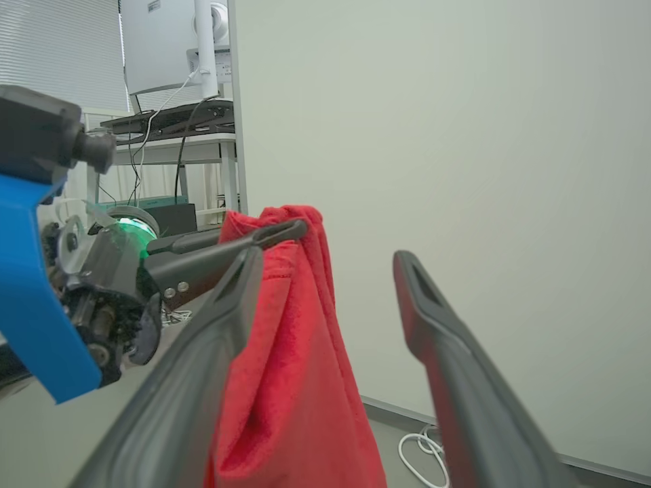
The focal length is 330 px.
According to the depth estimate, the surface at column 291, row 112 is 791 millimeters from the camera.
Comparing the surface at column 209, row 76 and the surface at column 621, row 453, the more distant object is the surface at column 209, row 76.
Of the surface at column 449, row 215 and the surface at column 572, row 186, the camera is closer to the surface at column 572, row 186.
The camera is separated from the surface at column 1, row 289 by 103 millimeters.
